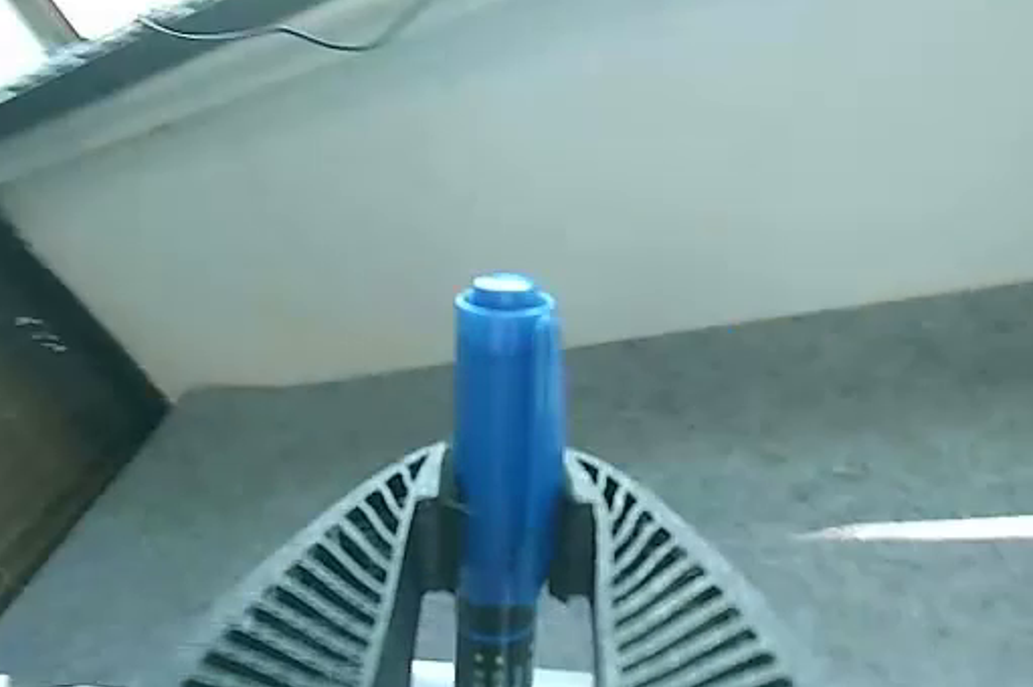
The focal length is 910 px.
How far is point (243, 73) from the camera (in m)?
0.51
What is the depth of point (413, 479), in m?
0.12
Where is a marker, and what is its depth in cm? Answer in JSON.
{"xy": [508, 423], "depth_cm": 11.8}
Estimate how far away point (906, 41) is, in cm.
42.8
